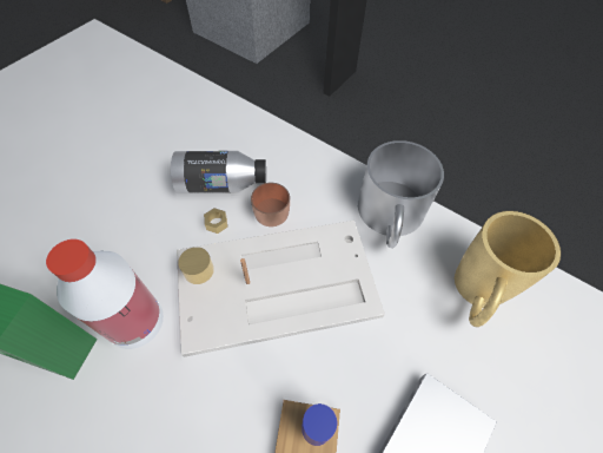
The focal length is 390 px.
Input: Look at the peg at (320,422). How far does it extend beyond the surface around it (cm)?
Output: 6 centimeters
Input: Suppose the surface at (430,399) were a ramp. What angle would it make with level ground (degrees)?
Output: 0°
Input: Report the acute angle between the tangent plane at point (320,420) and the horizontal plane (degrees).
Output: 0°
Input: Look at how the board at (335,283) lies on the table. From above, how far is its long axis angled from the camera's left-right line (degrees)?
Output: 12°
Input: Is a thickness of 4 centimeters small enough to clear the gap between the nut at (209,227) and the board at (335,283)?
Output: nope
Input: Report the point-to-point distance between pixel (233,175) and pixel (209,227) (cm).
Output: 7 centimeters
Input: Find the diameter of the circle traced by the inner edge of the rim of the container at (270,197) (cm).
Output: 4 centimeters
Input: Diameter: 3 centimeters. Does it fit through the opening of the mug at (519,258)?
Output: yep
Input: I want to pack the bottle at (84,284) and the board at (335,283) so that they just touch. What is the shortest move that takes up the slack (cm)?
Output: 2 centimeters
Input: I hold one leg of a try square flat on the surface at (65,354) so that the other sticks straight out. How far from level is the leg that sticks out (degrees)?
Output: 0°
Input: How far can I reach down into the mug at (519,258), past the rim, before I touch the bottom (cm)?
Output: 9 centimeters
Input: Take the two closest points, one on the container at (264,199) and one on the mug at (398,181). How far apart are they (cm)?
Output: 9 centimeters
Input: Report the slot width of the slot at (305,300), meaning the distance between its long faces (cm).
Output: 3 centimeters
